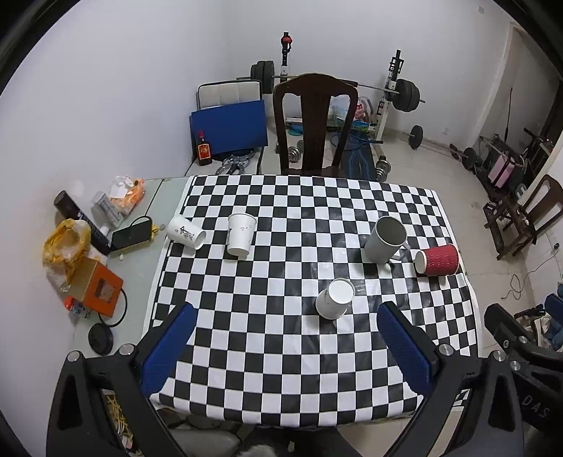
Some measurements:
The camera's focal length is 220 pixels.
The distance between the lens and the surface at (469, 180) is 186.6 cm.
From where the picture was taken, the surface at (316, 397) is about 33.7 cm away.
A straight line from the surface at (469, 180) to the surface at (381, 78) would be 154.1 cm long.
